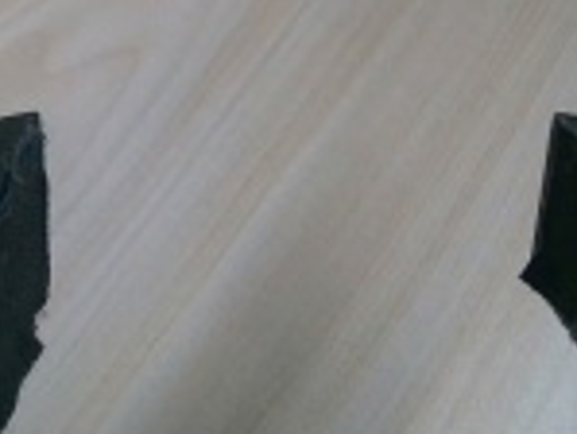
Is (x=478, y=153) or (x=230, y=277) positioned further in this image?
(x=478, y=153)

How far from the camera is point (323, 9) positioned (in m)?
0.22

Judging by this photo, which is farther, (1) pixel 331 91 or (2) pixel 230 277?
(1) pixel 331 91

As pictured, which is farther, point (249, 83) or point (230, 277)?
point (249, 83)

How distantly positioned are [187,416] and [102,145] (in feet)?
0.21

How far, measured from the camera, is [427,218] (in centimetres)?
19.7

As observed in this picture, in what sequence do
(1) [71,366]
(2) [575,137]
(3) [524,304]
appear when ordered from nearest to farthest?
(2) [575,137] < (1) [71,366] < (3) [524,304]

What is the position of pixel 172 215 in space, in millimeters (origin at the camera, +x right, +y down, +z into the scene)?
(-26, -1, 188)

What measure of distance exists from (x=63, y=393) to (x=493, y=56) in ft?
0.45

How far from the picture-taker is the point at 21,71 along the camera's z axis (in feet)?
0.65

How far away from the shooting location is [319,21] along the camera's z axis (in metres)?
0.22

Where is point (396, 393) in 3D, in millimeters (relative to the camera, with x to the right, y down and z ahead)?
(22, 35, 179)

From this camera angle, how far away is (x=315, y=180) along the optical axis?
197 millimetres

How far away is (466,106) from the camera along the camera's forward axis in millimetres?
213

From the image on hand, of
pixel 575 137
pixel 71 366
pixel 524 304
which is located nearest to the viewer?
pixel 575 137

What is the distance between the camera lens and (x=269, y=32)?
0.21 m

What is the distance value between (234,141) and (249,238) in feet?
0.08

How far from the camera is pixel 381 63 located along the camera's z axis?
0.21m

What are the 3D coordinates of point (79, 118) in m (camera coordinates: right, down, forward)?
(-0.050, -0.023, 0.194)

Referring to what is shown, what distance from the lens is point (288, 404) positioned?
0.17 m

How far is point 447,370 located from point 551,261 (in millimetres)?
82

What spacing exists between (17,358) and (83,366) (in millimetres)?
84
